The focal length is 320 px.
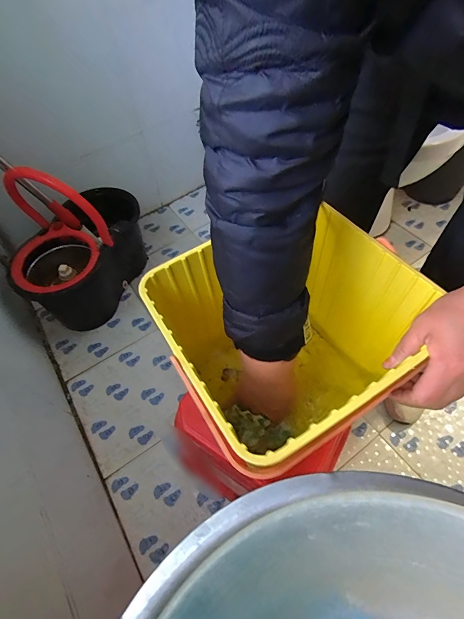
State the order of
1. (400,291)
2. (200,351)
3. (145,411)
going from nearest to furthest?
1. (400,291)
2. (200,351)
3. (145,411)

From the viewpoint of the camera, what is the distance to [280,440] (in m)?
0.45

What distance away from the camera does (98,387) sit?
928 millimetres

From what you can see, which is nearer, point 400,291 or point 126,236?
point 400,291

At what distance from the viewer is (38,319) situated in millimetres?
1101

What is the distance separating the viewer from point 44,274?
0.97m

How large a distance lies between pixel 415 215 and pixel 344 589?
4.245 ft

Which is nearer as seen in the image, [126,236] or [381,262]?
[381,262]

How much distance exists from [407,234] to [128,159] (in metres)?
1.04

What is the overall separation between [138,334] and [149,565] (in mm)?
586

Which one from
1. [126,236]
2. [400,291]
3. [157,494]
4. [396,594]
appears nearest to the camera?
[396,594]

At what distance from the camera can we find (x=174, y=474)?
0.79m

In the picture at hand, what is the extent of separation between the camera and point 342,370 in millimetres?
534

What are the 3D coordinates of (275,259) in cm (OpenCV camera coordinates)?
(3.7, -4.2, 27.3)

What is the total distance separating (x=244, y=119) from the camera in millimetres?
197

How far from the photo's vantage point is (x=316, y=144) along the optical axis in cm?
21.3

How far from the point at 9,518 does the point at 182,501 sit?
0.38m

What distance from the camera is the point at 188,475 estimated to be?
782 mm

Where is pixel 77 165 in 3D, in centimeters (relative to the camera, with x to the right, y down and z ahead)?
(-50.6, -47.2, 106.1)

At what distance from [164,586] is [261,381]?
0.22 meters

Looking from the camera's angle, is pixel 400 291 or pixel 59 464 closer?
pixel 400 291

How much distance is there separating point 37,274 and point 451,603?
107.0cm

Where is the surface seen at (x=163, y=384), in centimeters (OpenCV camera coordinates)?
(-19.4, 21.1, 91.9)
